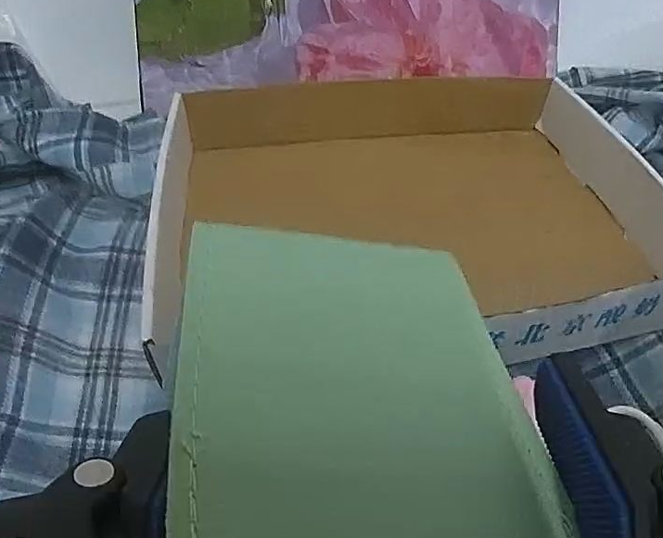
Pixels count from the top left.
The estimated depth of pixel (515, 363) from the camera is 22 cm.
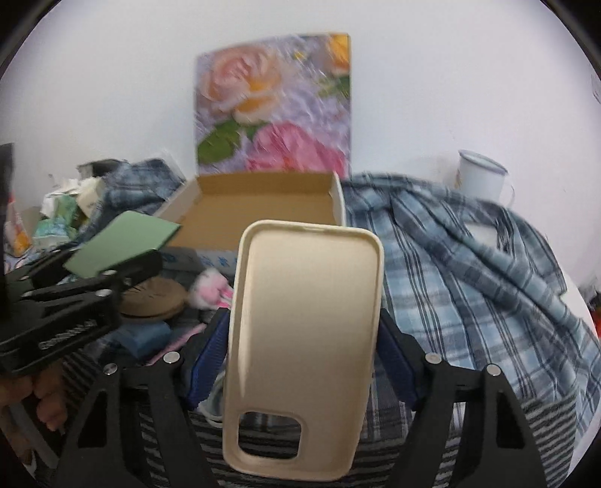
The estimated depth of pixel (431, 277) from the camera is 22 cm.
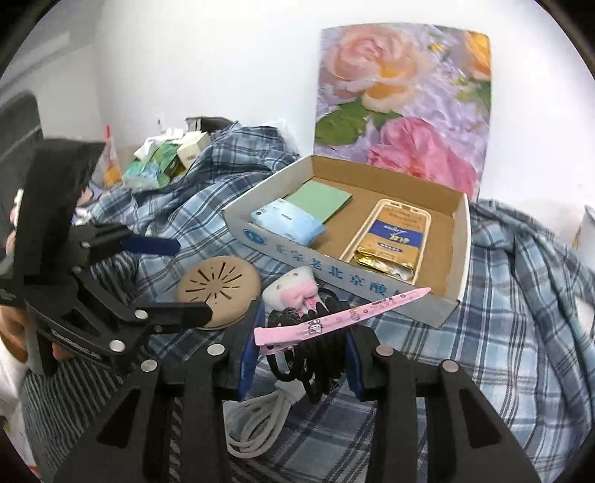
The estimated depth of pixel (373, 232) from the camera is 21 cm.
